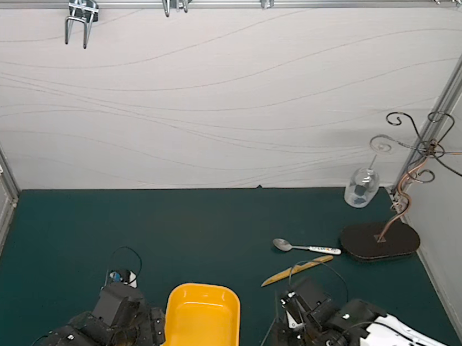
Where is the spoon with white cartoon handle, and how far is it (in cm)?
(277, 243), 109.5 cm
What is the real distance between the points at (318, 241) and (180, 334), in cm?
46.9
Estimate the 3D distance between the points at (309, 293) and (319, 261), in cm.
42.5
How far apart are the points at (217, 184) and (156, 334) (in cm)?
62.5
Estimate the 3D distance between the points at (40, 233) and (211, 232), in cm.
47.4
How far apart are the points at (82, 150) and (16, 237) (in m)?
0.303
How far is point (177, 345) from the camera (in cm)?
92.5
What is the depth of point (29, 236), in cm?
111.6
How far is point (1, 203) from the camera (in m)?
1.223
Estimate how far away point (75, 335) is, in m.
0.591
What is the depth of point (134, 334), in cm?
70.7
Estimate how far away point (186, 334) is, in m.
0.934
